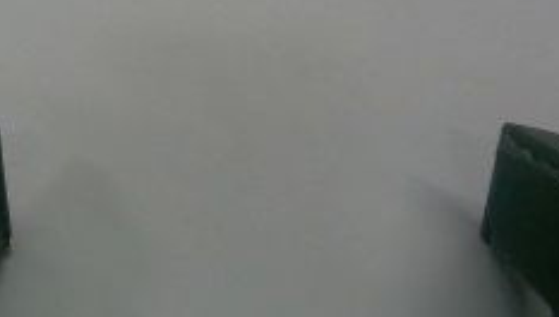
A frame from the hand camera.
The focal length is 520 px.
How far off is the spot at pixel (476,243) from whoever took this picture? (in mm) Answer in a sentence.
Along the camera's viewing axis, the spot at pixel (476,243) is 123 mm out.

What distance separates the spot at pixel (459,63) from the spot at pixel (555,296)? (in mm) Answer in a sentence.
The actual distance between the spot at pixel (459,63) and the spot at pixel (555,296) is close to 72 mm.

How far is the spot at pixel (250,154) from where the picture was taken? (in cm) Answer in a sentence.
The z-distance from the camera to the spot at pixel (250,154) is 12.4 cm.

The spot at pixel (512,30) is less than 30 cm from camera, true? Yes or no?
Yes.

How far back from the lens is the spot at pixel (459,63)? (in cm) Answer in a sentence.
In this image, the depth of the spot at pixel (459,63) is roughly 14.0 cm.

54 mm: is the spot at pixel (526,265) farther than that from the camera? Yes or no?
Yes.

